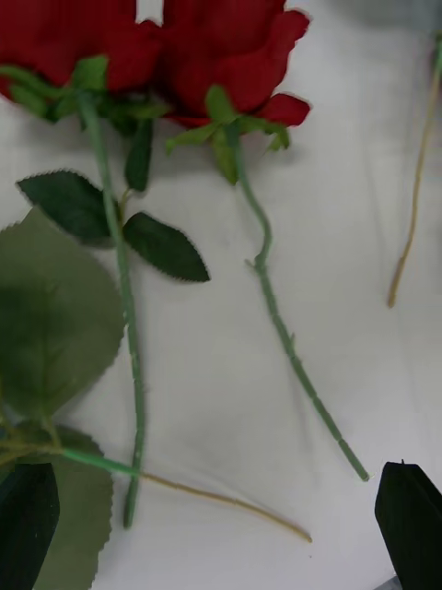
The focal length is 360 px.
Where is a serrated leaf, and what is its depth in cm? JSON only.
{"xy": [169, 251], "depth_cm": 21.7}
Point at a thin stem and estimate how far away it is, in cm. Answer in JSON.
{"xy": [287, 341], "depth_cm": 24.7}
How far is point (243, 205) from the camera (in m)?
0.234
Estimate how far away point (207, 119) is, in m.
0.181
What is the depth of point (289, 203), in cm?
24.4
